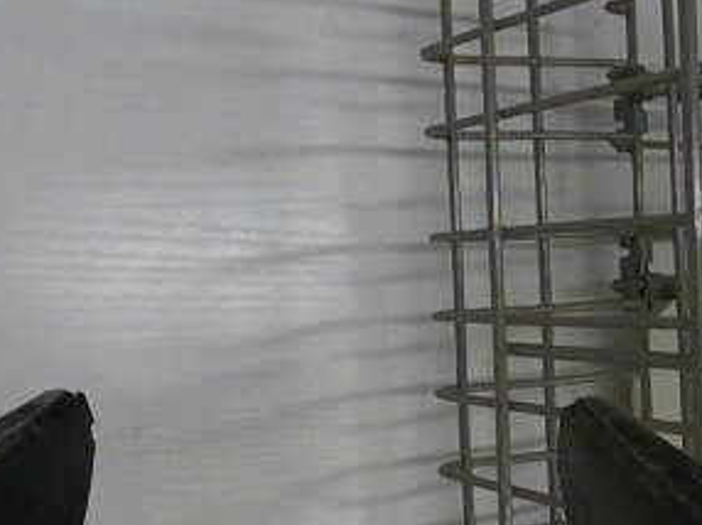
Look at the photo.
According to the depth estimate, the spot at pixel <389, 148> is 15.4 in from the camera.
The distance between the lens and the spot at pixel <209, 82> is 13.8 in.
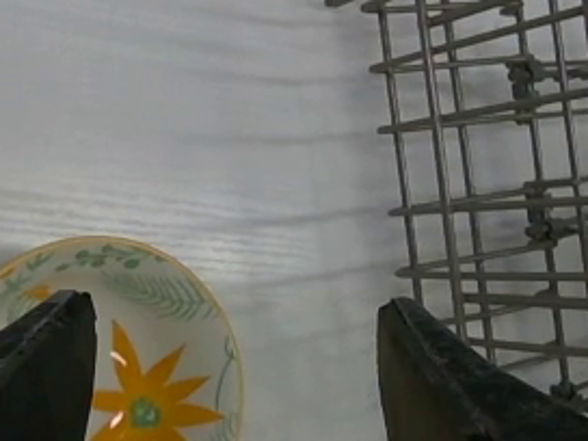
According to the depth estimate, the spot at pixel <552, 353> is 18.8 in from the camera.
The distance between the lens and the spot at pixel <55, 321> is 4.9 in.
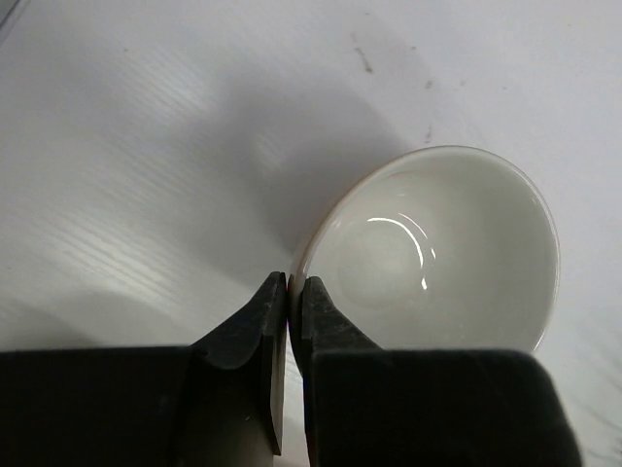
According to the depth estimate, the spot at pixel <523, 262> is 6.5 in from the camera.
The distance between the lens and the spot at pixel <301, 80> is 7.3 in.
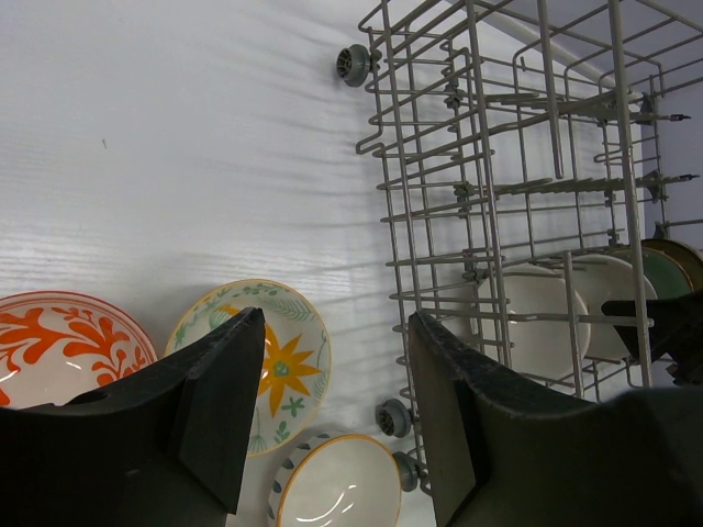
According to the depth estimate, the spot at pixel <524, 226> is 21.3 in from the camera.
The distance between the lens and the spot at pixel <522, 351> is 16.6 in.
